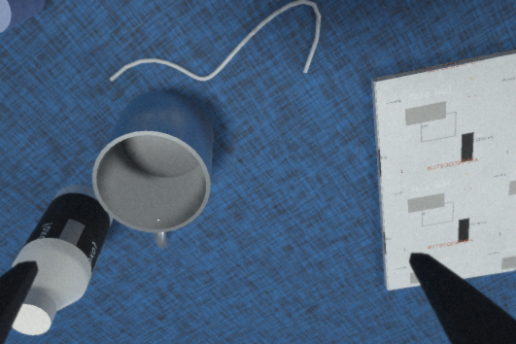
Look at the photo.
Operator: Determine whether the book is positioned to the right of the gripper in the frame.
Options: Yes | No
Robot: Yes
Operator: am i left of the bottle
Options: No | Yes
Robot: No
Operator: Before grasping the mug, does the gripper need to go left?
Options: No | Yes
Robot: Yes
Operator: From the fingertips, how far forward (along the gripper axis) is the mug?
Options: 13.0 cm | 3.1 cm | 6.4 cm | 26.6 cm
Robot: 26.6 cm
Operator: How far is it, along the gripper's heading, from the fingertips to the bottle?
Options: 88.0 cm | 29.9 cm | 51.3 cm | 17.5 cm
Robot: 17.5 cm
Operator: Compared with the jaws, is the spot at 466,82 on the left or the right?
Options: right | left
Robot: right
